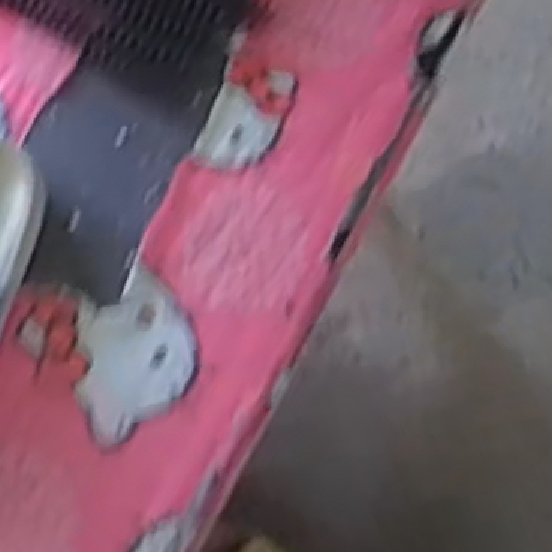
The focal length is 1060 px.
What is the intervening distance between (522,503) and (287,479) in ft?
0.965

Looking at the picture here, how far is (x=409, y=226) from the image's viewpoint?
156.7cm

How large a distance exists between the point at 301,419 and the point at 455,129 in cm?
48.7

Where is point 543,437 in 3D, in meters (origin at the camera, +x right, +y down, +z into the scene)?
(0.332, 0.197, 1.443)

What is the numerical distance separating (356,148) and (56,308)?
0.571 ft

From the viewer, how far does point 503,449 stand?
1429 mm

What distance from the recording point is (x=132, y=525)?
478mm

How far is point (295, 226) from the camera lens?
0.539m

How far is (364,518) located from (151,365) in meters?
0.935

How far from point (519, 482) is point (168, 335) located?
100.6 centimetres

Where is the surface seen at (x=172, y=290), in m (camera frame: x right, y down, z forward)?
(-0.050, 0.007, 0.519)

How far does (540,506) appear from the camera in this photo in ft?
4.682

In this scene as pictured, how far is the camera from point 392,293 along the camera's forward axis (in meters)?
1.461

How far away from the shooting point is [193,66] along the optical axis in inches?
21.97

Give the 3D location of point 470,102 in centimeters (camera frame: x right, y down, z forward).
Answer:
(28.5, -25.7, 160.1)

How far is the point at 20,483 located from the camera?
0.477m

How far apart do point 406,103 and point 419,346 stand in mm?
902

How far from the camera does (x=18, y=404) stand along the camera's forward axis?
0.488 metres
